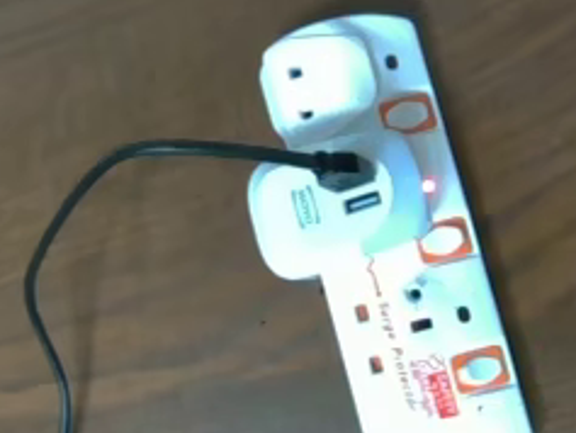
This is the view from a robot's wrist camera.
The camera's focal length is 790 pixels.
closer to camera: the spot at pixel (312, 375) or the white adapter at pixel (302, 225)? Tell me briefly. Looks like the white adapter at pixel (302, 225).
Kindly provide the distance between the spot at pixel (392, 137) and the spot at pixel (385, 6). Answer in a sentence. My estimate is 3.5 inches.
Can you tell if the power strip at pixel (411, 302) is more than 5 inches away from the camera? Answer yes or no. Yes
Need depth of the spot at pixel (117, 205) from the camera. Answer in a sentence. I'd say 15.5 inches.
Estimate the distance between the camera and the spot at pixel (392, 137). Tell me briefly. Around 12.2 inches.
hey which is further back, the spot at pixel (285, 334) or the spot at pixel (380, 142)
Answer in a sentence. The spot at pixel (285, 334) sits farther back.
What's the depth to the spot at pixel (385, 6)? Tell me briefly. Close to 14.6 inches.
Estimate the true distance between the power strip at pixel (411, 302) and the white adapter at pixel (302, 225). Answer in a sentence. It's about 2.3 inches.
